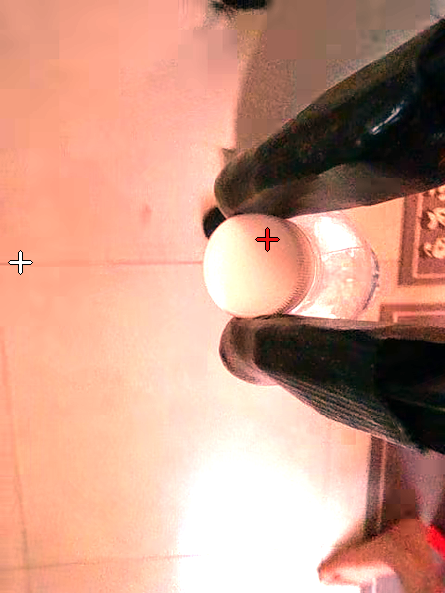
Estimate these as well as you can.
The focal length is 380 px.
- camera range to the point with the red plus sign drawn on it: 9 cm
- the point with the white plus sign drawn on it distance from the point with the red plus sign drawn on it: 64 cm
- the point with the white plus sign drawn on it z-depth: 63 cm
